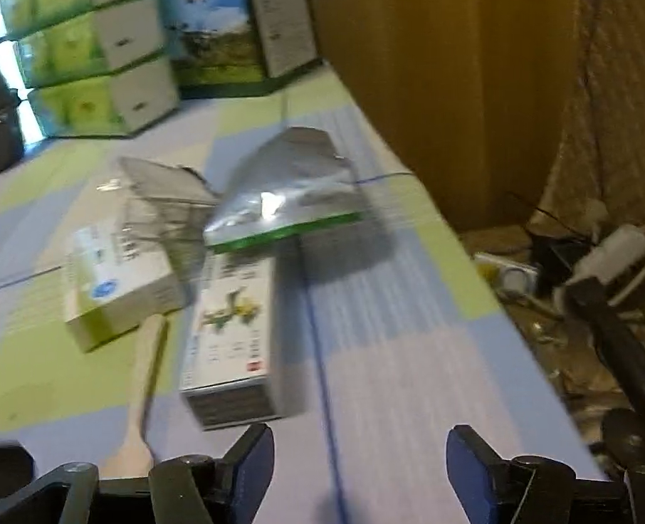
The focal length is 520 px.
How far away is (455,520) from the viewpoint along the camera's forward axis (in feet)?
0.54

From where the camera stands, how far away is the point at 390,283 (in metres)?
0.29

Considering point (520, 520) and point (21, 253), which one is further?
point (21, 253)

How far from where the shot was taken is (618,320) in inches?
10.25

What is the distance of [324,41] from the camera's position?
76.7 centimetres

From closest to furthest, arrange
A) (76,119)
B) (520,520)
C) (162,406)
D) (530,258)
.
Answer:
1. (520,520)
2. (162,406)
3. (76,119)
4. (530,258)

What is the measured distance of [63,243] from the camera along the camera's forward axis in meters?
0.43

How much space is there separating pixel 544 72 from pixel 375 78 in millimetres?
311

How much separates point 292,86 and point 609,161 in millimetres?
472

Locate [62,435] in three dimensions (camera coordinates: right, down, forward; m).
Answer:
(-0.134, 0.085, 0.239)

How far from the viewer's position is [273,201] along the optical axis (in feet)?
0.94

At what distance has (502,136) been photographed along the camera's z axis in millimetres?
902

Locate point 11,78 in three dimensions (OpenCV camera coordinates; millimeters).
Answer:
(-470, -283, 670)

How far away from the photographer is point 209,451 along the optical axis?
0.703 ft

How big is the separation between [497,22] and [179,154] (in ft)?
1.90

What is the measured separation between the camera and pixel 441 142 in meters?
0.89

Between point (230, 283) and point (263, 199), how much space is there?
0.05 meters

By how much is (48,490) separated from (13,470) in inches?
3.43

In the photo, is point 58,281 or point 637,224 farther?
point 637,224

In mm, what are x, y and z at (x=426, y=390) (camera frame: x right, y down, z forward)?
(44, 54, 219)

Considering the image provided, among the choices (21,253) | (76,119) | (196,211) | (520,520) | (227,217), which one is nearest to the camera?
(520,520)

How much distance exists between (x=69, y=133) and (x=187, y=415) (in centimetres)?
60.4

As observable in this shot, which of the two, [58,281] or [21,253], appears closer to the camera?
[58,281]
